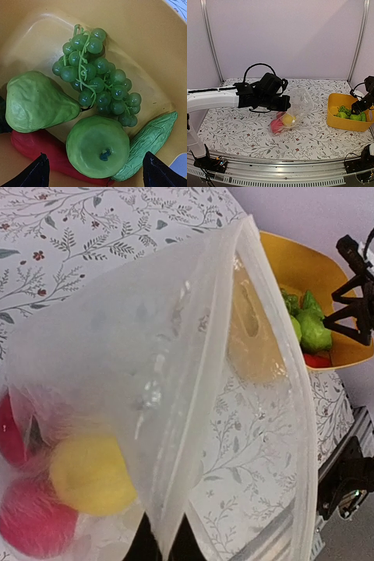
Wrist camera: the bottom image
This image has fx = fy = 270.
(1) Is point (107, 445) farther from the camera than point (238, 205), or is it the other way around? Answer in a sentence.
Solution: The farther one is point (238, 205).
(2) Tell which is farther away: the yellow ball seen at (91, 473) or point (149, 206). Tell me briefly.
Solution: Point (149, 206).
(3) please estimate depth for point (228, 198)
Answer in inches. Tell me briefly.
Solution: 21.5 inches from the camera.
